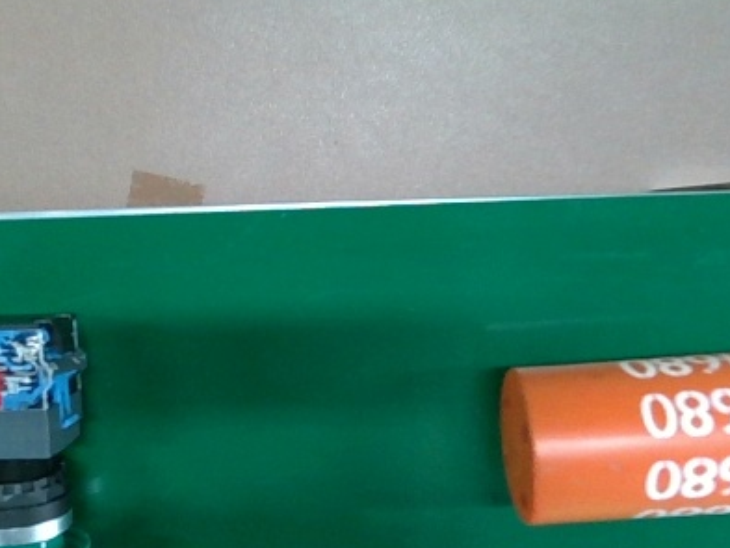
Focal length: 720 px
> How much distance separates the camera from point (684,119)?
28.7 cm.
> What is the distance between the camera and point (238,487)?
22.0 cm.
> What's the camera's distance to point (476,56)?
28.2 cm.
> Point (353,43) is less than 10 cm from camera, true?
No.
> how far away is point (6,541) from the camera in this shot
18.6 cm.
> Is the distance from the camera to point (121,116) smaller than the distance from the camera to point (86,441)?
No.
> What's the straight distance from point (6,541) over to point (684,119)?
27.5 cm.
